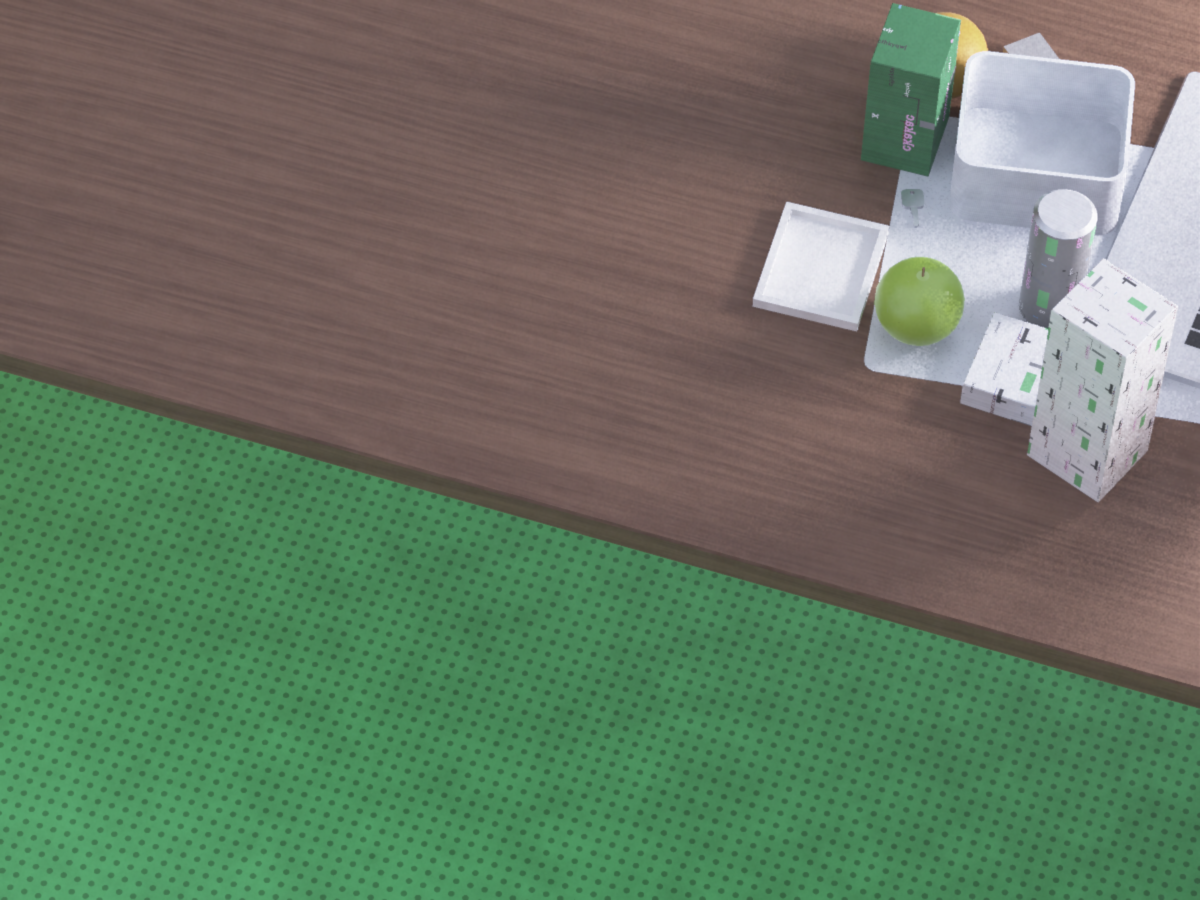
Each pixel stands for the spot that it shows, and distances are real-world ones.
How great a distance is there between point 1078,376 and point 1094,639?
0.702 ft

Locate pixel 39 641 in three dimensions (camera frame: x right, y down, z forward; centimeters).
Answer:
(-56.4, 19.3, 409.0)

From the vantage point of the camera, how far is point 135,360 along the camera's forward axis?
11.266 feet

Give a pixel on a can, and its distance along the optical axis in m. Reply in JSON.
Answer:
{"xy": [1056, 252], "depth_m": 3.371}

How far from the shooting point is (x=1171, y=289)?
347.5 centimetres

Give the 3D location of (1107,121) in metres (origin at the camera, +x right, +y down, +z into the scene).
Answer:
(0.449, -0.290, 3.593)

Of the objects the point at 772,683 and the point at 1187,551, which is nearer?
the point at 1187,551

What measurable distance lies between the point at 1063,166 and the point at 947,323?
0.781 ft

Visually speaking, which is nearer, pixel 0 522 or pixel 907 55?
pixel 907 55

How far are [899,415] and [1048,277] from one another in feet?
0.56

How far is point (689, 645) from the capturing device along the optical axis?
409.6 centimetres

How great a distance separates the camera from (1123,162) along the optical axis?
11.425ft

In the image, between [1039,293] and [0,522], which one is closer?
[1039,293]

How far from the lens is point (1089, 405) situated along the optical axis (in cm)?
327.6

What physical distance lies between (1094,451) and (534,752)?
899mm

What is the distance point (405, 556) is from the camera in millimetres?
4155

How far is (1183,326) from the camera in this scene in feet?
11.33

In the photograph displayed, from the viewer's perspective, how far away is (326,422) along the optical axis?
3.40 metres
